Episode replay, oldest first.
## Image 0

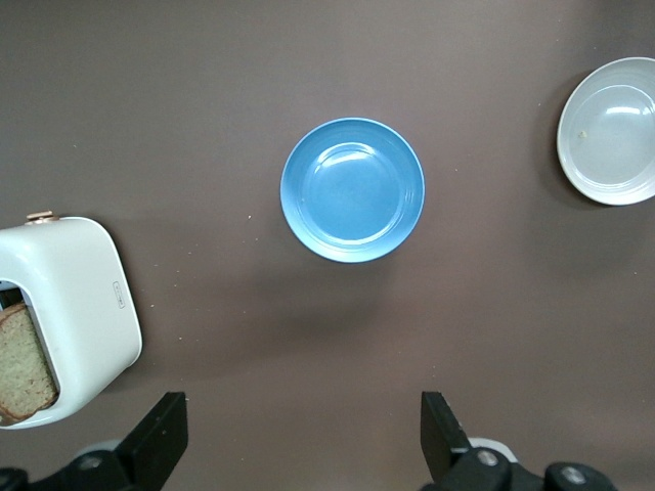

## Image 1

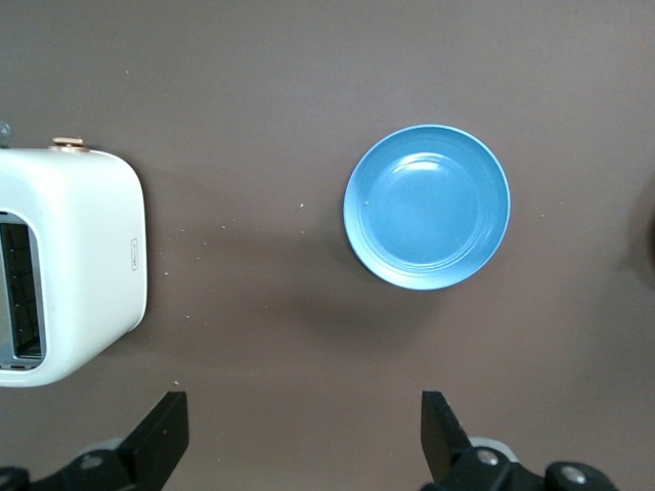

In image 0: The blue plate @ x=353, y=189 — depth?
0.561m.
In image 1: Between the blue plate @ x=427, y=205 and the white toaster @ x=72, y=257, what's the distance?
0.382m.
